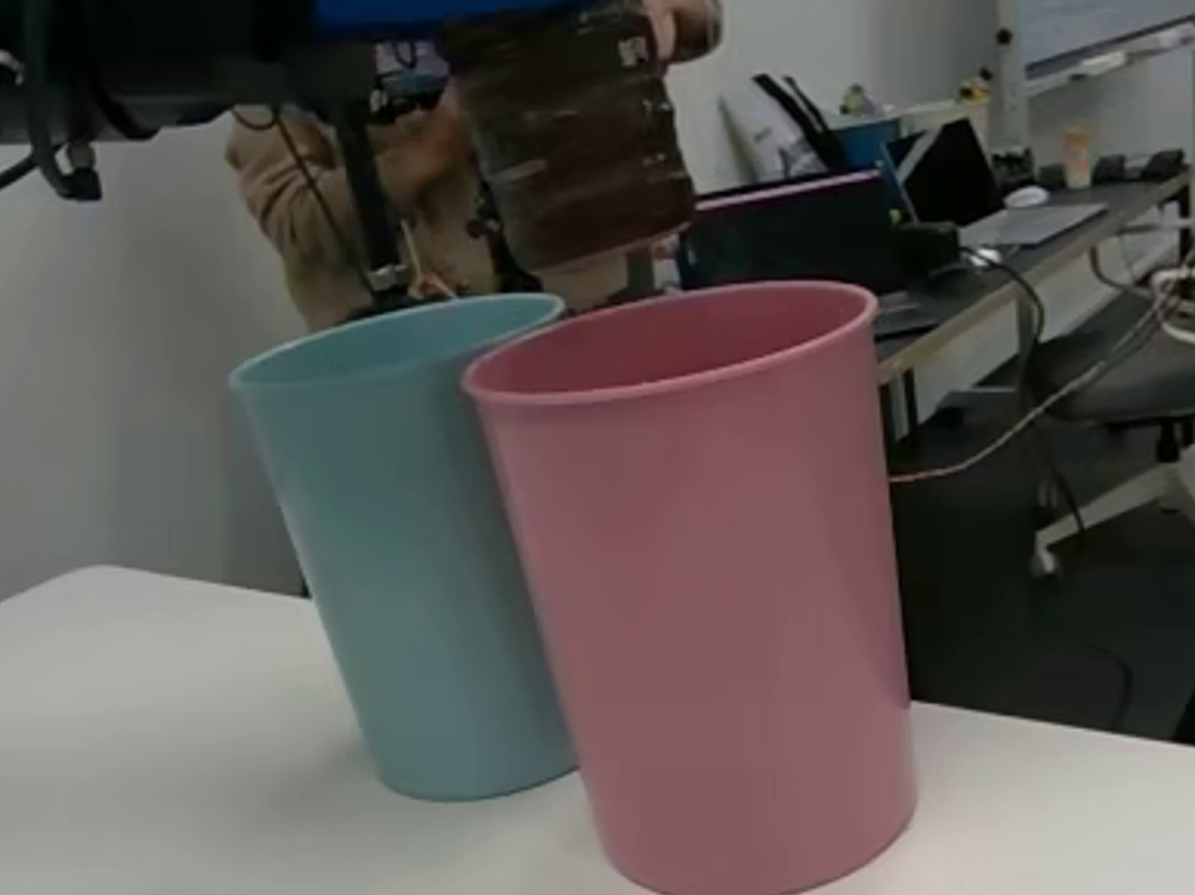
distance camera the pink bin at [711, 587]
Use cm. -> 42.8 cm
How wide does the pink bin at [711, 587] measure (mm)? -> 140 mm
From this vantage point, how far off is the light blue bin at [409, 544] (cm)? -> 53.0 cm
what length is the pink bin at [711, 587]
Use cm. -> 26.3 cm
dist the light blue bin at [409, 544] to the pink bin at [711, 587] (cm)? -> 16.6 cm
